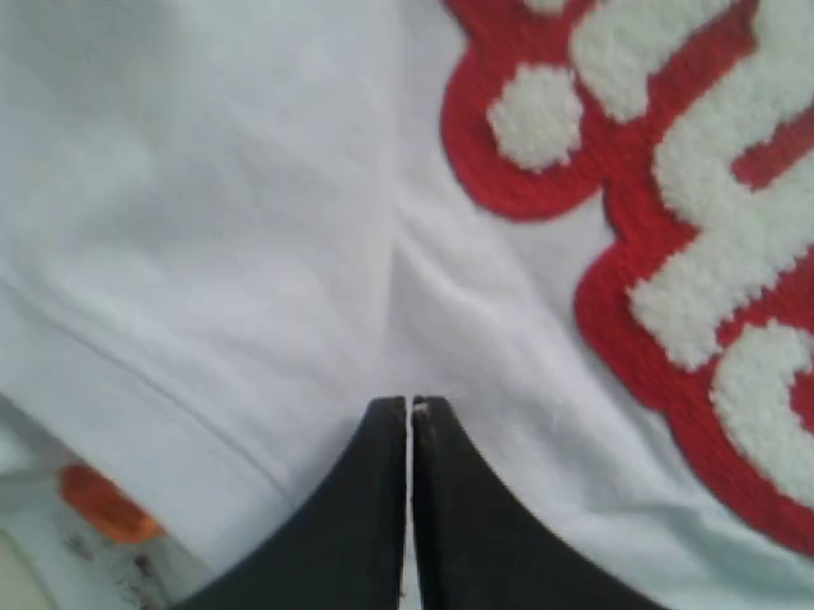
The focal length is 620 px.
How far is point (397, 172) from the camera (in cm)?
14.0
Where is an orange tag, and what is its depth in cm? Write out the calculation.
Pixel: (108, 502)
Edges: (62, 469), (143, 539)
Size in the image = sqrt((143 - 62)^2 + (539 - 469)^2) = 107 px
Actual size ≈ 2.6 cm
Depth = focal length * actual size / size in the image = 620 * 2.6 / 107 = 15.1 cm
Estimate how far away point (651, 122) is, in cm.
13.4
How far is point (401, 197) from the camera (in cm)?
14.1
